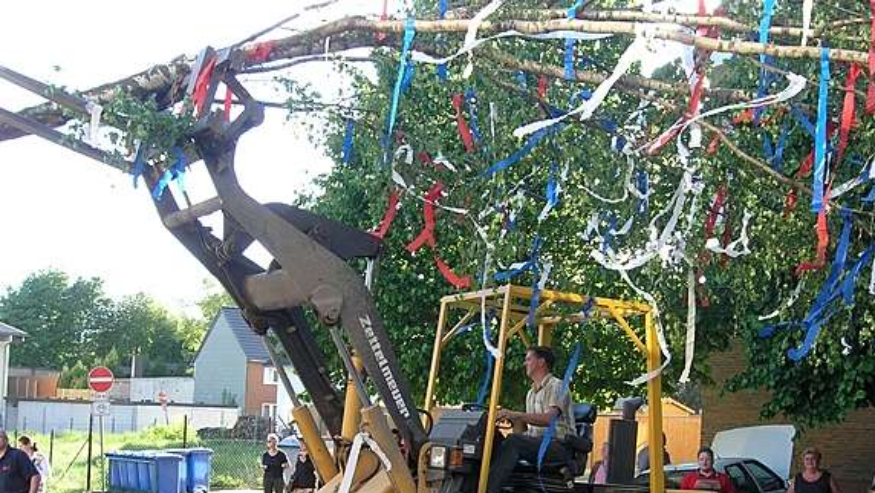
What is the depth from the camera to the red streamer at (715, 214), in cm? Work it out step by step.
Opposite edges: (724, 186), (705, 237)
Real span across the view ≈ 42.2 cm
Span in the image = √((724 - 705)² + (237 - 186)²) = 54 px
Focal length ≈ 1130 px
Distance = focal length · real span / span in the image = 1130 · 42.2 / 54 = 883.1 cm
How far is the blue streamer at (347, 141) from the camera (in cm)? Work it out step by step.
Opposite edges: (350, 117), (346, 164)
Real span across the view ≈ 35.1 cm
Span in the image = √((350 - 346)² + (164 - 117)²) = 47 px
Distance = focal length · real span / span in the image = 1130 · 35.1 / 47 = 843.9 cm
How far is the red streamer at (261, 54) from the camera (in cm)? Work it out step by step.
Opposite edges: (244, 50), (274, 50)
Real span across the view ≈ 18.1 cm
Span in the image = 274 - 244 = 30 px
Distance = focal length · real span / span in the image = 1130 · 18.1 / 30 = 681.8 cm
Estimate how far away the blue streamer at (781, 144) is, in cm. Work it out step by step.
Opposite edges: (786, 123), (775, 170)
Real span across the view ≈ 34.8 cm
Span in the image = √((786 - 775)² + (170 - 123)²) = 48 px
Distance = focal length · real span / span in the image = 1130 · 34.8 / 48 = 819.2 cm
